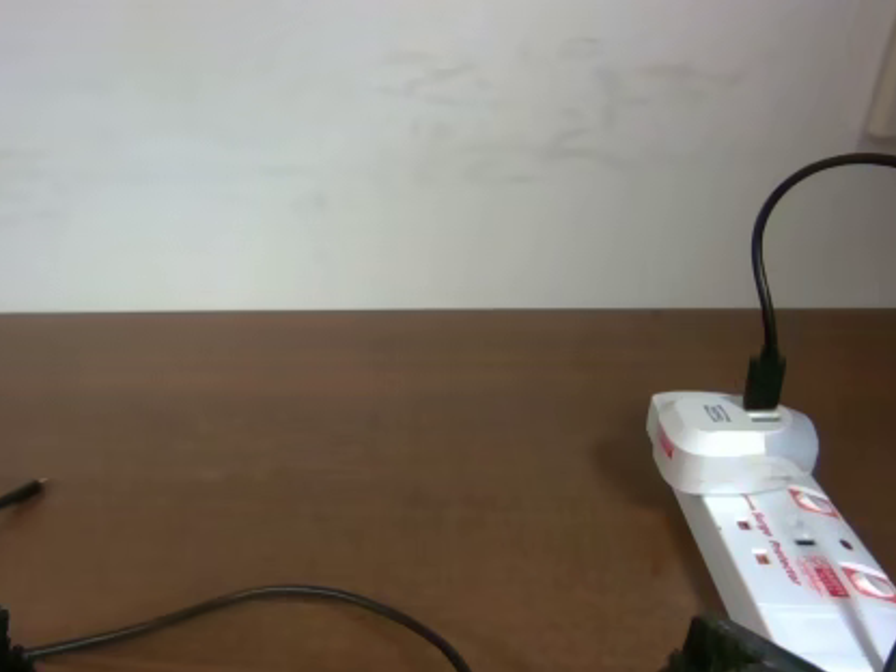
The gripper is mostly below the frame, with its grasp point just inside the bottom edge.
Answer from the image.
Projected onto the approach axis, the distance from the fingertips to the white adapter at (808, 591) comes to 155 mm.
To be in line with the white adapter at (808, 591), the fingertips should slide 189 mm right.
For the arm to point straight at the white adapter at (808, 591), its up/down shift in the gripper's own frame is 126 mm down.
